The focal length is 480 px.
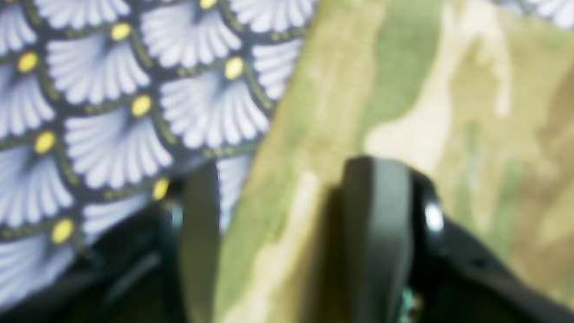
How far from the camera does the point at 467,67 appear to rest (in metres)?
0.136

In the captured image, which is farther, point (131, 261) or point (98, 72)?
point (98, 72)

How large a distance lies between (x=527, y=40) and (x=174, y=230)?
11.2cm

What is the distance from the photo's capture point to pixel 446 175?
0.122 metres

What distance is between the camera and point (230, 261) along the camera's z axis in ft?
0.384

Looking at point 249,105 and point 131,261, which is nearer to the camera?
point 131,261

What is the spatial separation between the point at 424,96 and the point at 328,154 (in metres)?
0.031

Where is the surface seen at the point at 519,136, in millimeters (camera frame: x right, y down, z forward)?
(61, -6, 126)

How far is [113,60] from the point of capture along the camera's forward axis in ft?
0.481

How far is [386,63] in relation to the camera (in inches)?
5.42

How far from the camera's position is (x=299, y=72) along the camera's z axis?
13.9 centimetres

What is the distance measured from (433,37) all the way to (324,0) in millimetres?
34

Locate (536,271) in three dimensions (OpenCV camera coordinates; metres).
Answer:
(0.060, 0.026, 0.111)

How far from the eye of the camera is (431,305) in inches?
3.33

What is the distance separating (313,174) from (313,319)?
0.123ft

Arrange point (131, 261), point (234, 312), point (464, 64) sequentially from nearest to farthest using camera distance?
1. point (131, 261)
2. point (234, 312)
3. point (464, 64)

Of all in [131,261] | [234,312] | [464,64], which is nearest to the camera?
[131,261]

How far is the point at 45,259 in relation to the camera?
0.122 meters

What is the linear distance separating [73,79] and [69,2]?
2.9cm

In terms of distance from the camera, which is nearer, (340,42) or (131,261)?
(131,261)

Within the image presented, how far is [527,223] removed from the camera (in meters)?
0.116

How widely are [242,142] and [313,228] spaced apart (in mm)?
31

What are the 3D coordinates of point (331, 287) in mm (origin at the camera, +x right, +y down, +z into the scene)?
(11, 31, 113)
